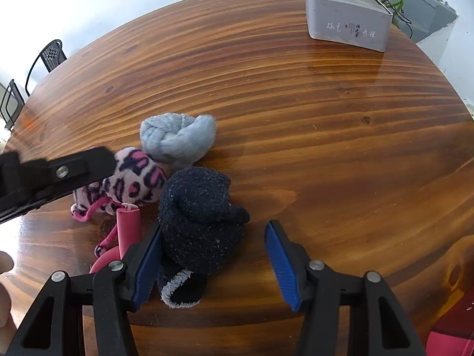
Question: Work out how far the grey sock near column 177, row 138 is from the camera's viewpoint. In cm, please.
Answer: 13.2

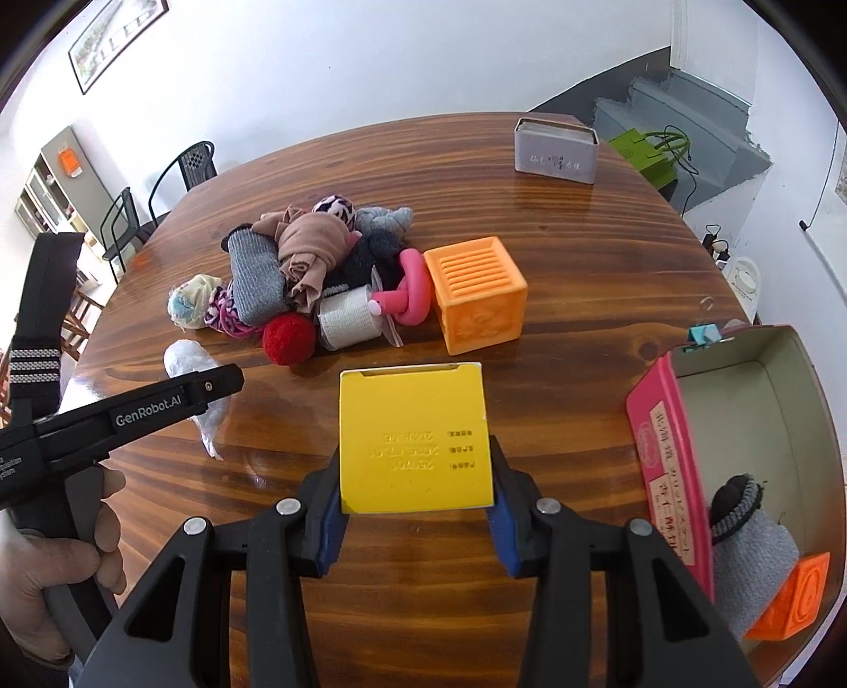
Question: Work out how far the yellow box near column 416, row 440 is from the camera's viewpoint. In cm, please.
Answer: 8.9

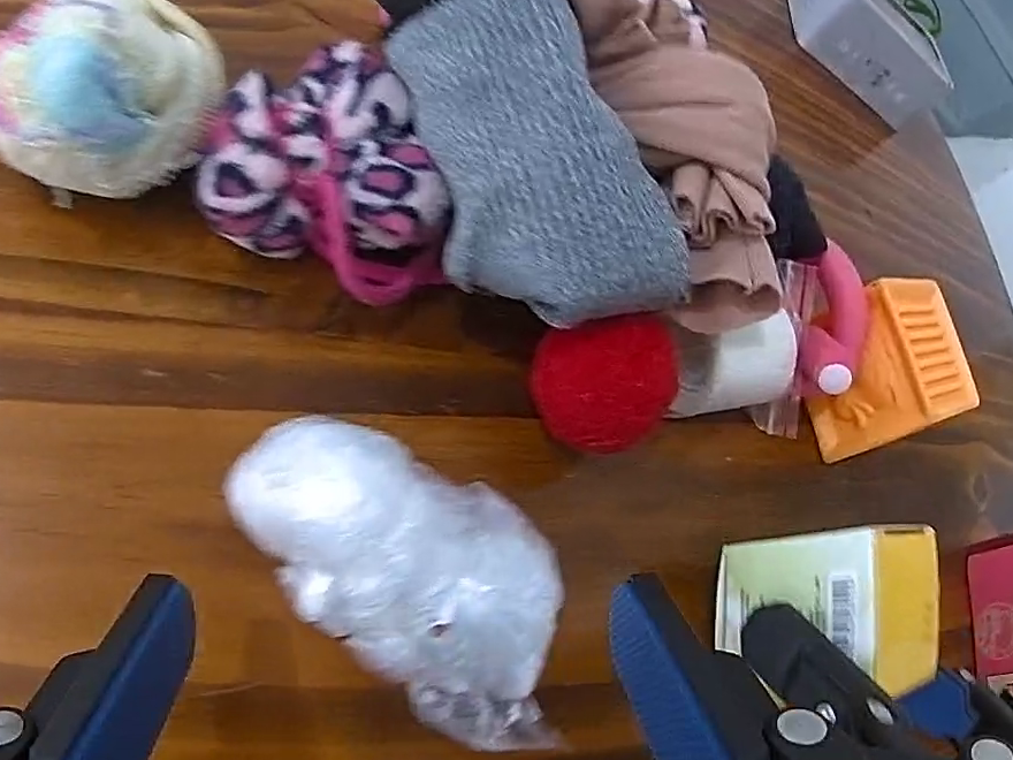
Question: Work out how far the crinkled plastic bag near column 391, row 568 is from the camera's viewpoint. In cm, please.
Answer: 13.4

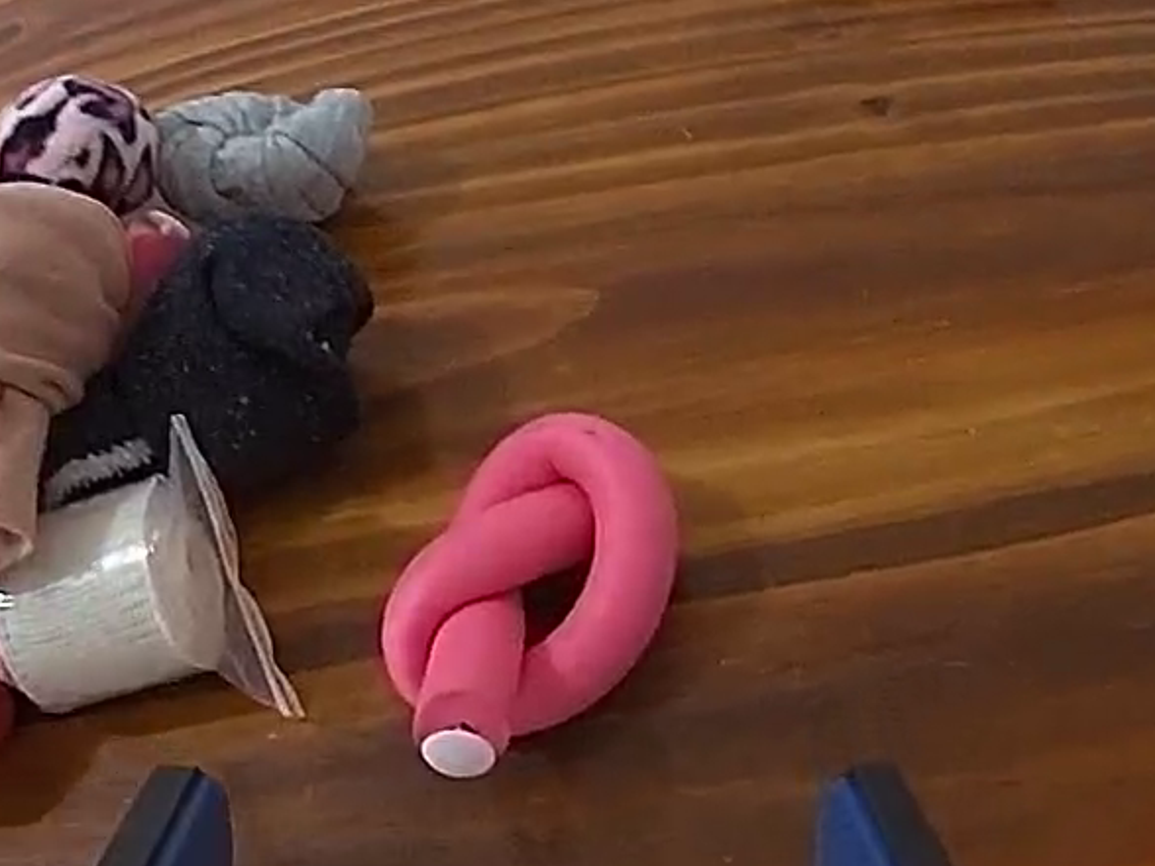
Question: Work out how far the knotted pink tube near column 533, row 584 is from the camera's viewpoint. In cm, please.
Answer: 22.1

